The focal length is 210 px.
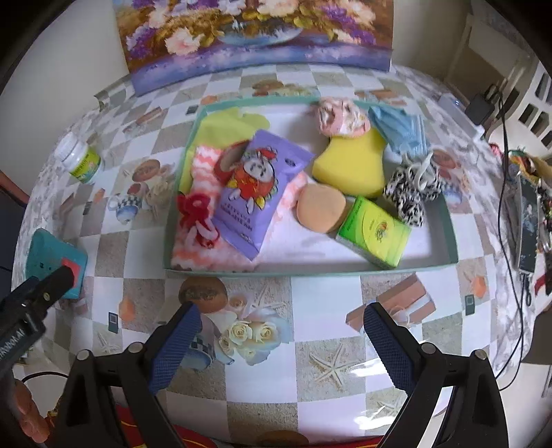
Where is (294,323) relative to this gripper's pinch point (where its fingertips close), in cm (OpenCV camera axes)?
(1.2, 3.8, 5.5)

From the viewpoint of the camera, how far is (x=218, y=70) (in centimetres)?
32.7

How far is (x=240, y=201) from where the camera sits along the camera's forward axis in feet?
0.562

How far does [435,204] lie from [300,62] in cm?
38.0

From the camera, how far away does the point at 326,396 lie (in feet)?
0.515

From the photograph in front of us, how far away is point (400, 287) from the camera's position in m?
0.187

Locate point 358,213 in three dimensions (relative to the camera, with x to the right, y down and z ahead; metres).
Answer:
(0.072, -0.026, 0.183)

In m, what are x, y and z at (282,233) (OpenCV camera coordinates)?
(0.003, -0.009, 0.208)

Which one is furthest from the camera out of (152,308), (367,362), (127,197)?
(127,197)

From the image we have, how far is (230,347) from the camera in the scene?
0.586 feet

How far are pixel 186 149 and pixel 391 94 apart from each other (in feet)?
1.190

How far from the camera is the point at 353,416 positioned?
0.146 metres

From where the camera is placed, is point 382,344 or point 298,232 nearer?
point 382,344

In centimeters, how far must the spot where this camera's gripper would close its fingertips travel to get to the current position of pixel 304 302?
6.7

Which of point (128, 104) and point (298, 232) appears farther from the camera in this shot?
point (128, 104)

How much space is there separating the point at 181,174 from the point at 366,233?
7.91 inches

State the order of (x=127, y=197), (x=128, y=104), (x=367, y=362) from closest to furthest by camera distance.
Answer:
(x=367, y=362) < (x=127, y=197) < (x=128, y=104)

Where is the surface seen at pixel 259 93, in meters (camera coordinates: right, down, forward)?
(-0.033, -0.244, 0.286)

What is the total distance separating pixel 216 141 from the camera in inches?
8.37

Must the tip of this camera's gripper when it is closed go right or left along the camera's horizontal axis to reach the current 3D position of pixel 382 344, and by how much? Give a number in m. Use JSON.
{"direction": "right", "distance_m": 0.046}

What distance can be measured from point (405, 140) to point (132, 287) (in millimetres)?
336

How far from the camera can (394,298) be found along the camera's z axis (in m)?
0.184

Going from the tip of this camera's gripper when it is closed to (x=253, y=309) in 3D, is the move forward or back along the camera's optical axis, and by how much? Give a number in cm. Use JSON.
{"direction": "forward", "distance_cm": 6.0}

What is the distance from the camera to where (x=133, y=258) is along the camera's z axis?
0.693 ft

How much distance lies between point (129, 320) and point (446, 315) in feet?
1.178

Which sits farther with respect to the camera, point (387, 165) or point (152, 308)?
point (387, 165)
